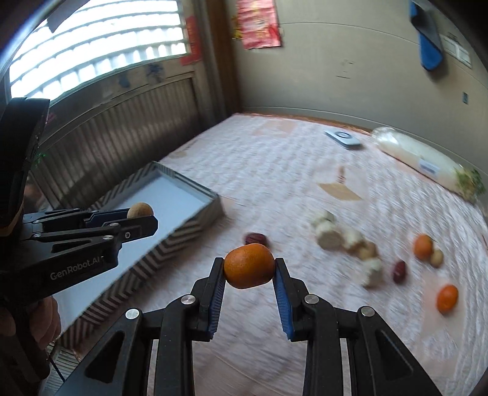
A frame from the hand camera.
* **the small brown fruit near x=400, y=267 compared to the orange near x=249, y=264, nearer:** the orange
